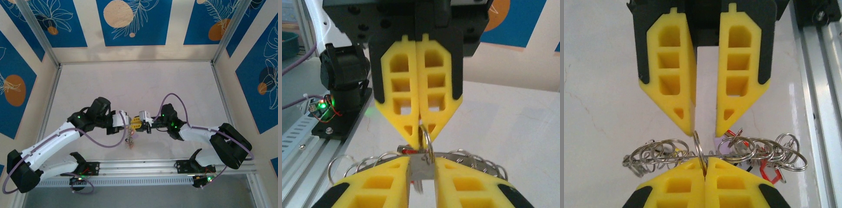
State the distance between the gripper fingertips and the aluminium rail located at (820, 87). Use inches. -> roughly 10.4 inches
